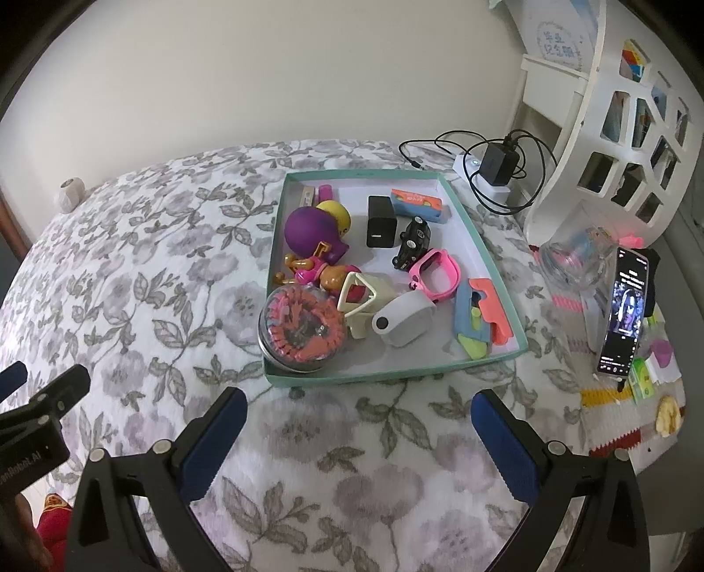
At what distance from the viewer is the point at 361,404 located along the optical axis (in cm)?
20.9

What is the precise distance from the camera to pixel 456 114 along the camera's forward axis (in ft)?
1.443

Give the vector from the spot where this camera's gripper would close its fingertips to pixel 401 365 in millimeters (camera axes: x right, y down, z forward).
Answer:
(37, 11, 97)

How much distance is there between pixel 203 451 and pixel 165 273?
11.67 inches

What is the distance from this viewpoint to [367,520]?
0.517 feet

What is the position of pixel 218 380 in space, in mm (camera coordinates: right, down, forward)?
(-123, 63, 212)

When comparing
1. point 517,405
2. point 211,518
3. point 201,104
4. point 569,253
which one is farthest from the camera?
point 201,104

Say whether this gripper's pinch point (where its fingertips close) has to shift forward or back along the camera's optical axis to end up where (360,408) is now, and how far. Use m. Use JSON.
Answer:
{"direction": "forward", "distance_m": 0.078}

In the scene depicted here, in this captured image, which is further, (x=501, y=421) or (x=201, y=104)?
(x=201, y=104)

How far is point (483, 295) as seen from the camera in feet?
0.813

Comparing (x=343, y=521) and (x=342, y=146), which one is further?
(x=342, y=146)

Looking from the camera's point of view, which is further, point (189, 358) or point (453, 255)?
point (453, 255)

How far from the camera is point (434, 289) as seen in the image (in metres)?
0.270

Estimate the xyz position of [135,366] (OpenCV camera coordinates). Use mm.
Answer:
(-232, 59, 210)

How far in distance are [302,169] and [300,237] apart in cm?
21.7

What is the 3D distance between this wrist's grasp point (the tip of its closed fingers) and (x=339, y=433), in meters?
0.090

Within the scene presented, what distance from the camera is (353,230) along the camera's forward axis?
1.022 ft

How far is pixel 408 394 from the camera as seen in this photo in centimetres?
21.5

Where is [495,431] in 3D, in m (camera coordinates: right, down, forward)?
(0.051, 0.044, 0.083)

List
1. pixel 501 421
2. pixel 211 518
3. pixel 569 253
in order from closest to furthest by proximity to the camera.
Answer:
1. pixel 501 421
2. pixel 211 518
3. pixel 569 253

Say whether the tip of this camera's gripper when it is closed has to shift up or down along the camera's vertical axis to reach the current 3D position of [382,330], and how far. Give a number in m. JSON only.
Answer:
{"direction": "up", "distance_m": 0.021}

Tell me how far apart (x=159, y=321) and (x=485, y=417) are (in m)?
0.306

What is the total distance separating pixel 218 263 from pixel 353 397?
21.4cm

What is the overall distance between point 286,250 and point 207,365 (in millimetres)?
146

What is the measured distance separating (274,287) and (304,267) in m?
0.037

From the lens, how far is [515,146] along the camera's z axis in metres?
0.301

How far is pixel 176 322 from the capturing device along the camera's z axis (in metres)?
0.241
